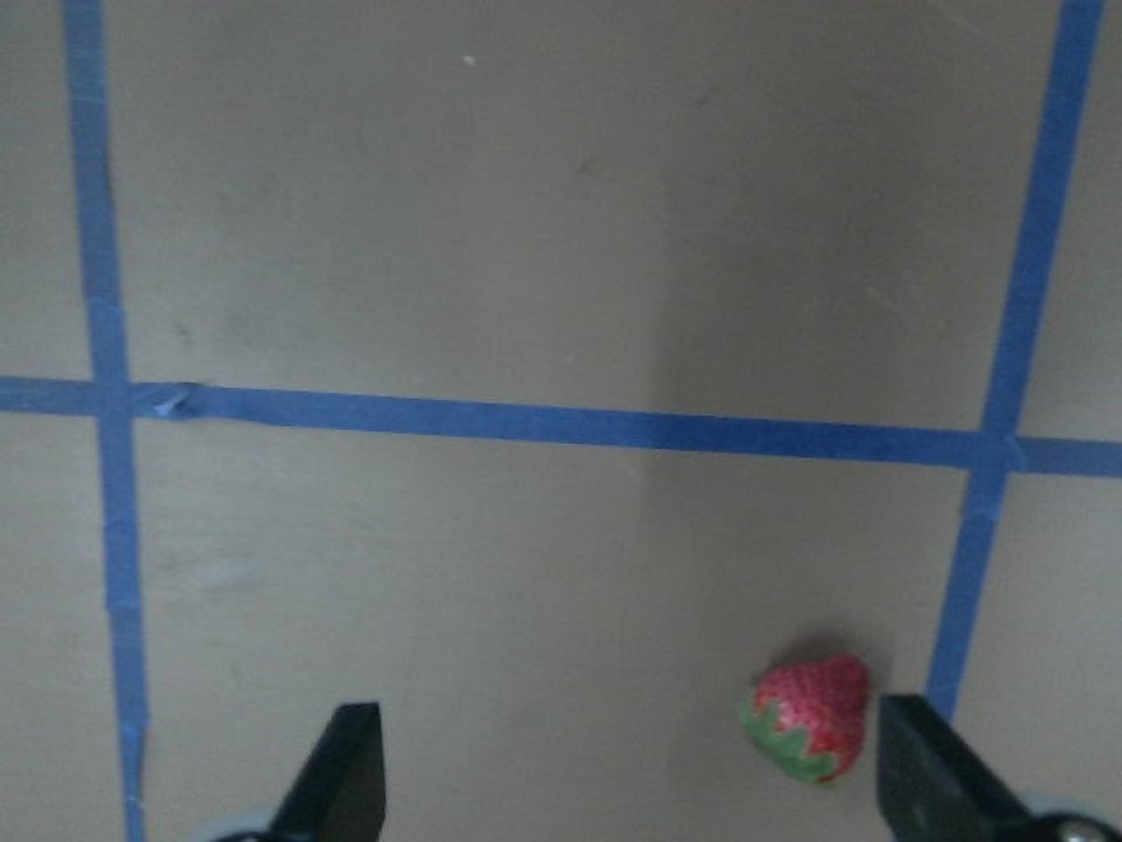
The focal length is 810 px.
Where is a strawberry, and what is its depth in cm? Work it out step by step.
Location: (803, 720)
Edge pixels: (742, 719), (863, 719)
Size in pixels = 863 - 742 = 121 px
True size ≈ 3.1 cm
Depth = focal length · true size / size in pixels = 810 · 3.1 / 121 = 20.8 cm
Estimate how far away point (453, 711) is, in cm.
24.1
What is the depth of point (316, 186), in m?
0.204
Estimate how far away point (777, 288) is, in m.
0.207
